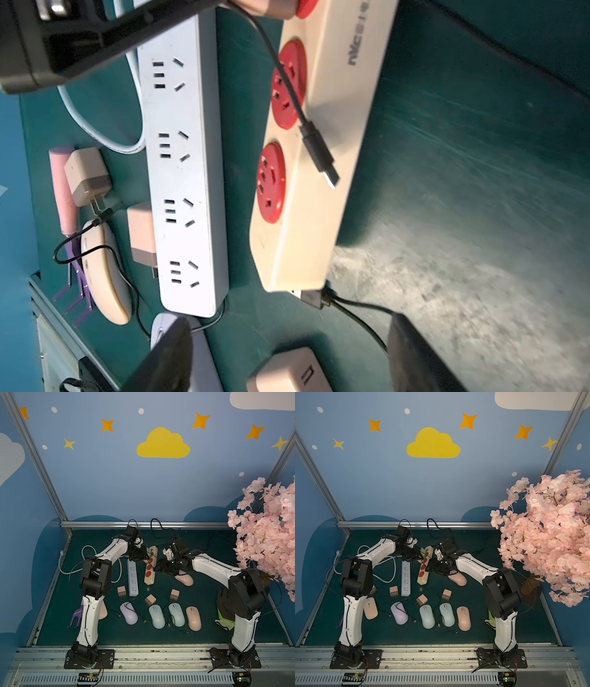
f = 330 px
- left or right of the jaws: the cream power strip at pixel column 327, row 93
Tell me briefly.
- Should be right.
- If we only count the gripper's forward direction, how far is the cream power strip at pixel column 327, row 93 from the fingertips? Roughly is fine. Tell me briefly.
- 0.06 m ahead.
- Based on the hand-eye camera, up or down to aim at the cream power strip at pixel column 327, row 93? Tell me briefly.
- Up, toward the cream power strip at pixel column 327, row 93.
